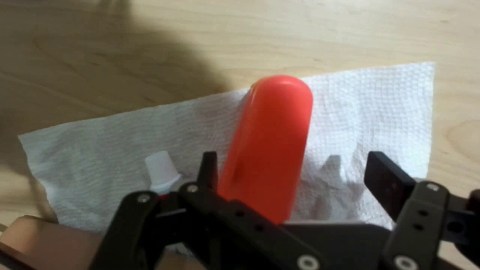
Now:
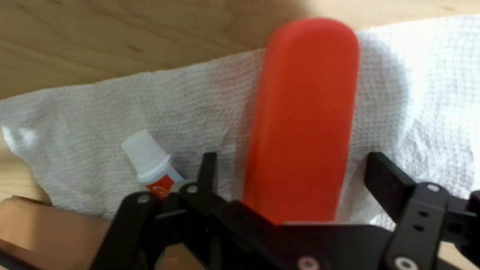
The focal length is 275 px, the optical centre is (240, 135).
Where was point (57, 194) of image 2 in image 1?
[64, 213]
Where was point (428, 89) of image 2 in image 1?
[361, 119]
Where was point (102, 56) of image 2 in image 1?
[115, 97]
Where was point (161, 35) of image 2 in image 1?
[161, 80]
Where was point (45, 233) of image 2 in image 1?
[52, 245]
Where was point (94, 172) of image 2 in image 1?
[98, 192]
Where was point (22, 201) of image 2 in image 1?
[33, 219]
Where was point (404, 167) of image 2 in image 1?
[355, 181]
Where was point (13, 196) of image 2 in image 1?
[26, 215]
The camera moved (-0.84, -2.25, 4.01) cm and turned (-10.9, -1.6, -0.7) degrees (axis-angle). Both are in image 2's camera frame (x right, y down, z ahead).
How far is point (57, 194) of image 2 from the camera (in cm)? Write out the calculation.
Match in image 1: (64, 213)
Lens distortion: small
Corrected for the turn = (64, 213) rotated by (10.9, 1.6, 0.7) degrees = (80, 156)
Disparity in y = 156 - 194 = -38 px
Pixels from centre = 156 - 135 = 21 px
Depth = (focal length * move down - pixels from centre * move ahead) / disparity = (275 * (-2.25) - 21 * 4.01) / (-38) = (-618.75 - 84.21) / (-38) = -702.96 / (-38) = 18.5 cm
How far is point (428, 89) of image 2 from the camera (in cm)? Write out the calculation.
Match in image 1: (361, 119)
Lens distortion: small
Corrected for the turn = (361, 119) rotated by (10.9, 1.6, 0.7) degrees = (375, 66)
Disparity in x = 375 - 428 = -53 px
Pixels from centre = 375 - 240 = 135 px
Depth = (focal length * move right - pixels from centre * move ahead) / disparity = (275 * (-0.84) - 135 * 4.01) / (-53) = (-231 - 541.35) / (-53) = -772.35 / (-53) = 14.6 cm
